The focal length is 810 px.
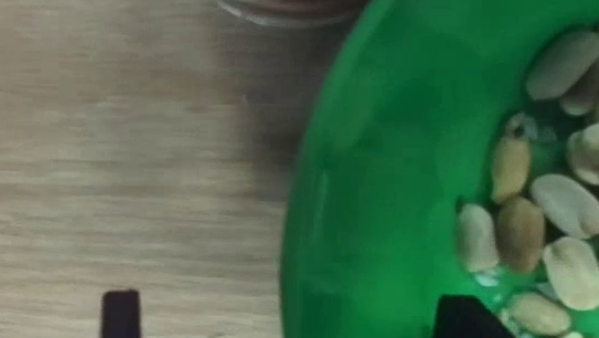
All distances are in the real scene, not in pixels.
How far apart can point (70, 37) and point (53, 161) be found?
3.2 centimetres

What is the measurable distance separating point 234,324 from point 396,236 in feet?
0.172

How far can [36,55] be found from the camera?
20.0 centimetres

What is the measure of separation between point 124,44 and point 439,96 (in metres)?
0.077

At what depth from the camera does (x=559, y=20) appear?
18.0cm

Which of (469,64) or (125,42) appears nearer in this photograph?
(469,64)

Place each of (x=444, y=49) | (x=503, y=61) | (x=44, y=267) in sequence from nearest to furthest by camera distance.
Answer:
(x=444, y=49)
(x=503, y=61)
(x=44, y=267)

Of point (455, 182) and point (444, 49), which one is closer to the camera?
point (444, 49)

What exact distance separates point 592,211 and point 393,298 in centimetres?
5.0

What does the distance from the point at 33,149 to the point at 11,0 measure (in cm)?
3.8

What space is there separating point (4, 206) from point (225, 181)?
0.196 ft

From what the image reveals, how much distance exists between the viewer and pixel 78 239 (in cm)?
20.4

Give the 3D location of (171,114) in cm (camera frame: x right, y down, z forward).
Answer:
(-3.1, -1.4, 19.9)

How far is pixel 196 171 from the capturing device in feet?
0.655

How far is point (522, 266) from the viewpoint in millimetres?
191

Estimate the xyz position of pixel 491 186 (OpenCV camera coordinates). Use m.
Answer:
(0.042, 0.004, 0.193)

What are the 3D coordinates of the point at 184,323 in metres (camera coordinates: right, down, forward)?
(-0.029, 0.039, 0.203)

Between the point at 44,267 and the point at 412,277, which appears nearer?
the point at 412,277

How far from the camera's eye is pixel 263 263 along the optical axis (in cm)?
20.1

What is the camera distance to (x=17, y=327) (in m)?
0.207

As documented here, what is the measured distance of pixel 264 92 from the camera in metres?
0.196

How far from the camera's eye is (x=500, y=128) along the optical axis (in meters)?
0.191

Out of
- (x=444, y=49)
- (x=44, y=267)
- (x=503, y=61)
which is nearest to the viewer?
(x=444, y=49)
